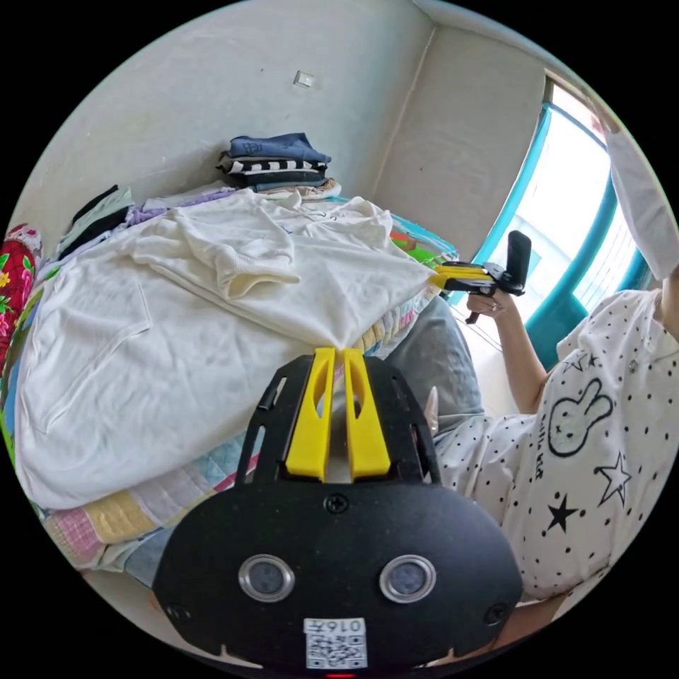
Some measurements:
- How much distance separates the camera from the spot at pixel x=444, y=339? Use cm.
- about 49.1 centimeters
- Say which is nearer to the lens: the spot at pixel x=308, y=296 or the spot at pixel x=230, y=319.
- the spot at pixel x=230, y=319
- Quick one: depth of the spot at pixel x=298, y=238? Use cm.
- about 34.5 centimeters
- What's the as-the-crow-flies distance from the spot at pixel x=444, y=339 to the spot at pixel x=298, y=238? Use cm.
- about 42.9 centimeters
